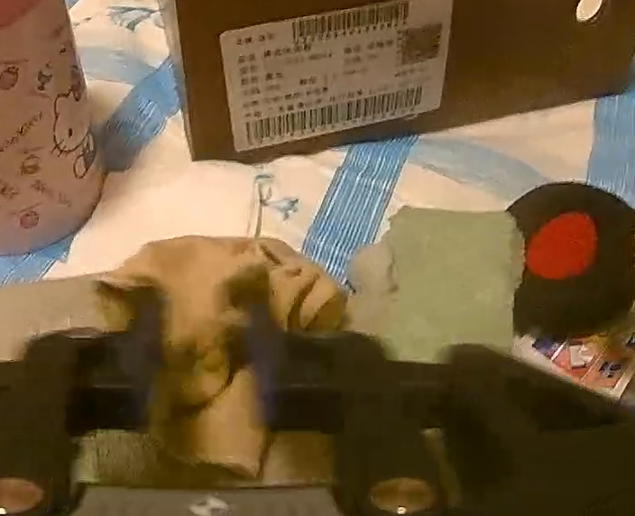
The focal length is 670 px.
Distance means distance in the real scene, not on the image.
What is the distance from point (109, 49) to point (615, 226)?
0.934 ft

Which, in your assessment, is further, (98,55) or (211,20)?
(98,55)

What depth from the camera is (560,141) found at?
0.33 m

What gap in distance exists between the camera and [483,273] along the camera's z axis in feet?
0.67

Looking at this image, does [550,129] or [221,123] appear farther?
[550,129]

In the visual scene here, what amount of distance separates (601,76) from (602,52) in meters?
0.02

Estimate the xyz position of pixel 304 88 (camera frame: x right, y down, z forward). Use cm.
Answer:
(-0.5, -7.2, 28.0)

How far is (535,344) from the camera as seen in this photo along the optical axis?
255 millimetres

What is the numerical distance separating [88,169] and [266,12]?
0.10 m

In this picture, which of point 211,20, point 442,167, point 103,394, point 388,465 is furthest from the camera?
point 442,167

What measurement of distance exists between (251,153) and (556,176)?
0.15 metres

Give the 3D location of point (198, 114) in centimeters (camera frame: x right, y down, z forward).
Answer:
(-5.0, -6.1, 27.7)

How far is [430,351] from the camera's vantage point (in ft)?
0.62

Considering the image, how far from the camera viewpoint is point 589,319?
0.26 metres

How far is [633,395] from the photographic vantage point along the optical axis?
24.3cm

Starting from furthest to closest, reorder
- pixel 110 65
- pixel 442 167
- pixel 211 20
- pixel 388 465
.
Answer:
pixel 110 65
pixel 442 167
pixel 211 20
pixel 388 465

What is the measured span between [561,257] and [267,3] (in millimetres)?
157

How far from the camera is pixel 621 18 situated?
0.31 metres

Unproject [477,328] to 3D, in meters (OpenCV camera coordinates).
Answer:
(0.046, 0.021, 0.189)

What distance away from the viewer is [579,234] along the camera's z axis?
27.8 cm

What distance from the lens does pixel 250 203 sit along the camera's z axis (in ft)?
0.96

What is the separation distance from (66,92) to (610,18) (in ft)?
0.86

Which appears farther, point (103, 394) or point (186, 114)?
point (186, 114)
